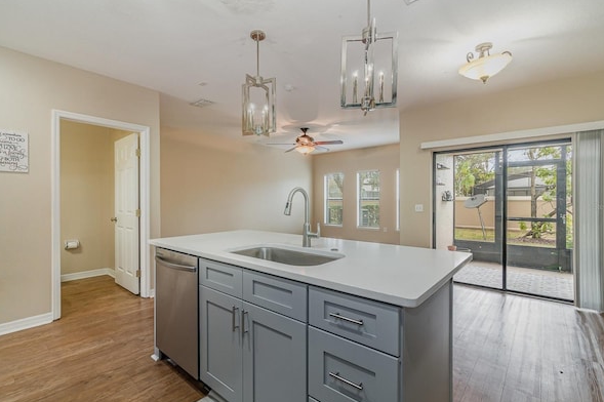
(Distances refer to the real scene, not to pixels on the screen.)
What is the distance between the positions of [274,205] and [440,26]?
19.0ft

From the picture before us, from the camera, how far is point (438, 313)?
50.0 inches

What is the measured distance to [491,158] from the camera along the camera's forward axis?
406 cm

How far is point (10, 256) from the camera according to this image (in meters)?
2.67

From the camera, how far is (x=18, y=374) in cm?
199

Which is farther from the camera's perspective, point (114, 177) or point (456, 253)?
point (114, 177)

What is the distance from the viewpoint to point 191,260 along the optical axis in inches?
72.4

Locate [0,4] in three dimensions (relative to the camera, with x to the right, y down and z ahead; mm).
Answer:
(-2261, -1470, 2104)

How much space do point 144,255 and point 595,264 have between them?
17.8 feet

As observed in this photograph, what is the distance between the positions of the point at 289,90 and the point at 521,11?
7.95ft

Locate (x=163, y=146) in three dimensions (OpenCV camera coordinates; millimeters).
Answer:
(-2668, -1052, 5360)

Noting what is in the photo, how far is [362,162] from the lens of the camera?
25.2 feet

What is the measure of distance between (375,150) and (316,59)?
4844 mm

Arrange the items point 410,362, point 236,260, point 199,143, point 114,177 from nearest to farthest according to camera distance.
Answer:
point 410,362 < point 236,260 < point 114,177 < point 199,143

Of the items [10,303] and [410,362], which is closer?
[410,362]

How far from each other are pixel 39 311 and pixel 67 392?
151 cm

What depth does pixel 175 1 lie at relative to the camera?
82.4 inches

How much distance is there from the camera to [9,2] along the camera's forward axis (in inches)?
82.1

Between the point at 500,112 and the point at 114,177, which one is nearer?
the point at 500,112

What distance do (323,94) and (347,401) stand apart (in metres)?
3.60

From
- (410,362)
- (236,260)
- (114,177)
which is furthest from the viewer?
(114,177)

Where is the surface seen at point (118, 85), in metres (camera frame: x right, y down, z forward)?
(-2.22, -1.39, 3.38)

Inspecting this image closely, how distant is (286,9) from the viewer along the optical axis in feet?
7.11
